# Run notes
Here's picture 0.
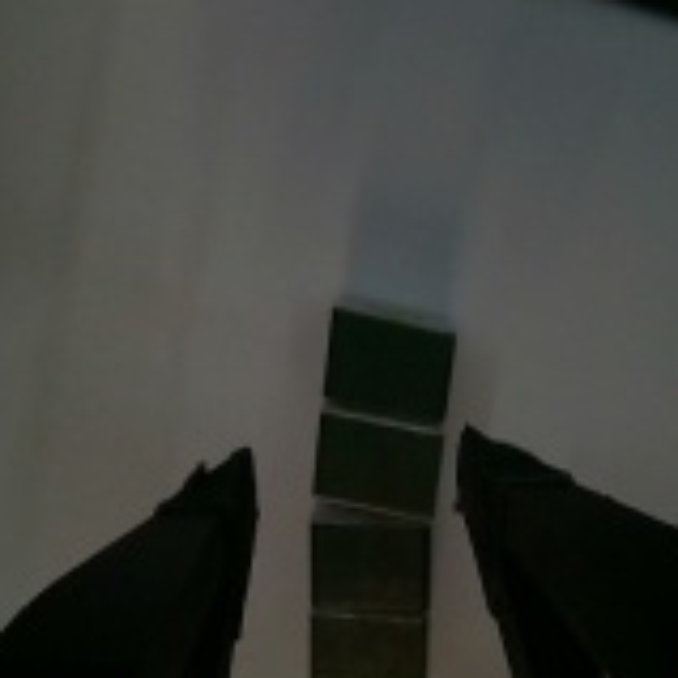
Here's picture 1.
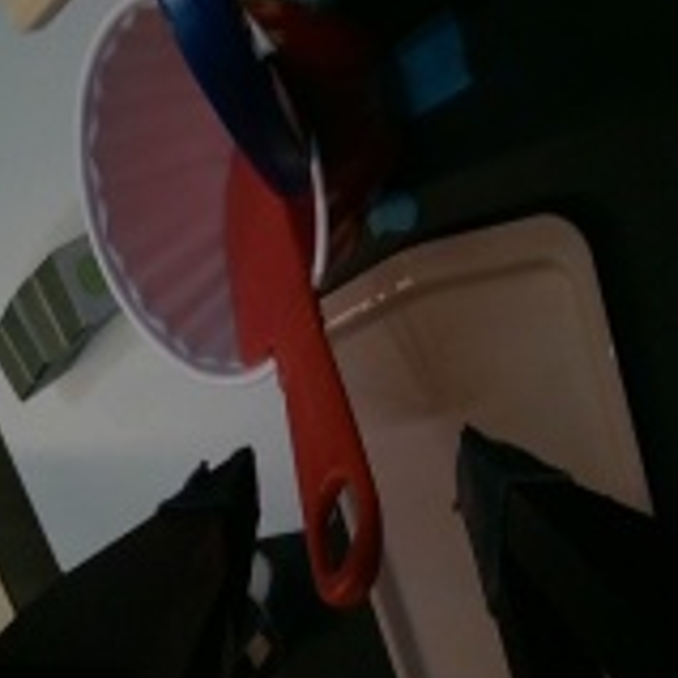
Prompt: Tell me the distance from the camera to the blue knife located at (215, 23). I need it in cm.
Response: Its depth is about 13.0 cm.

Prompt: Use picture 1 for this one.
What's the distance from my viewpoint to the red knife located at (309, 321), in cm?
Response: Close to 16.3 cm.

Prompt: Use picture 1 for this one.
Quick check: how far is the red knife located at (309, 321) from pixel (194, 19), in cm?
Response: roughly 5.8 cm

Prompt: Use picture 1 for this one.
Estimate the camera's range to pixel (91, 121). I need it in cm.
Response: I'd say 19.6 cm.

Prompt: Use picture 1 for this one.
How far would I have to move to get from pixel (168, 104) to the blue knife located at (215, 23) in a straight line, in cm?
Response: Just about 9.0 cm.

